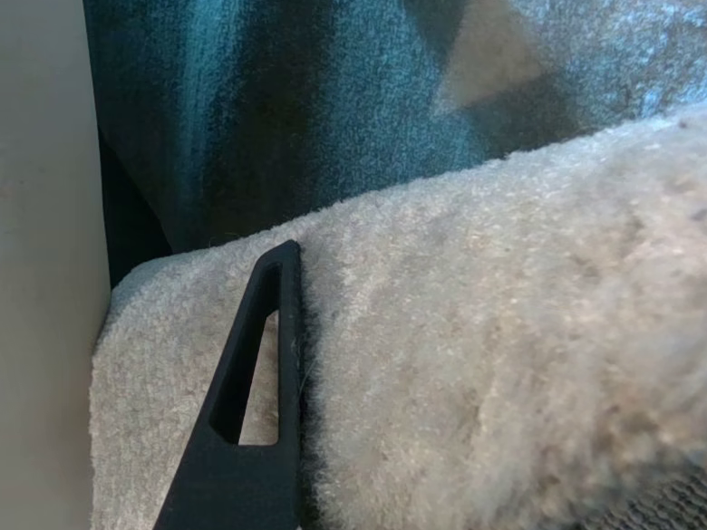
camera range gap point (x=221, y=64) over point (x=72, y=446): 5.6 inches.
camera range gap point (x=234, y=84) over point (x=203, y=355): 7.7 inches.
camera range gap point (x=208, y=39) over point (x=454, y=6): 5.9 inches.
